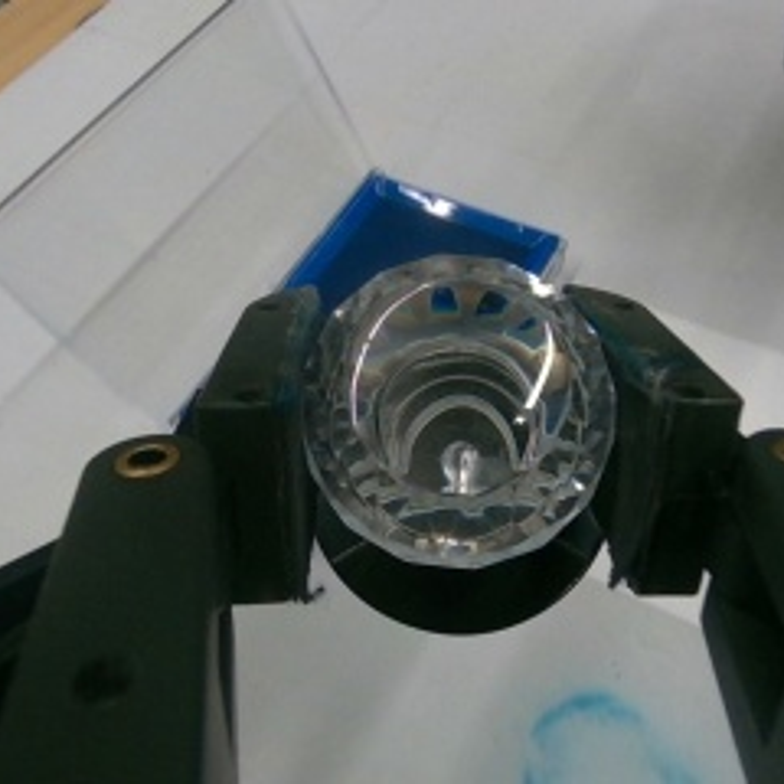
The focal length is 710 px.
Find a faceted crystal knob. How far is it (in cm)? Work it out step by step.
Pixel: (455, 370)
Endpoints: (458, 259), (458, 566)
Size in the image = 566 - 259 = 307 px
True size ≈ 4.2 cm
Distance = focal length · true size / size in the image = 710 · 4.2 / 307 = 9.7 cm
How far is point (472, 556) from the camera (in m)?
0.089
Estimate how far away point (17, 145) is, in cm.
34.5
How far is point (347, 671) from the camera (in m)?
0.206
